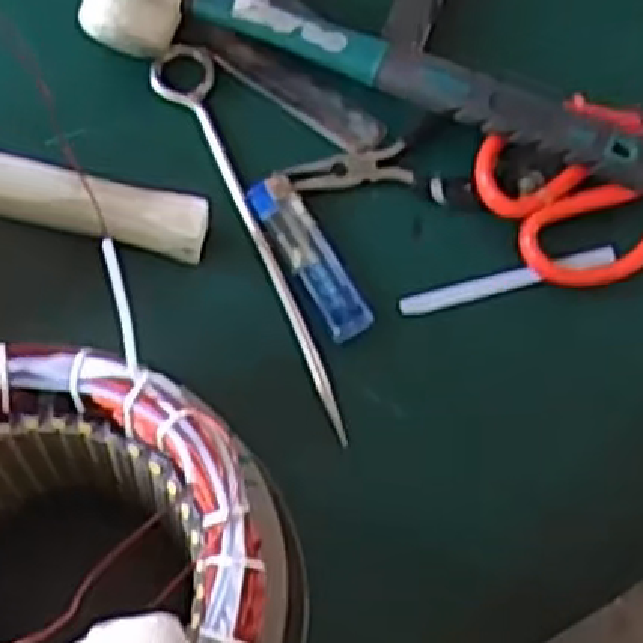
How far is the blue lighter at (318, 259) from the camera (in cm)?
54.4
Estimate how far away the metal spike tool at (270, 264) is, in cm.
54.7
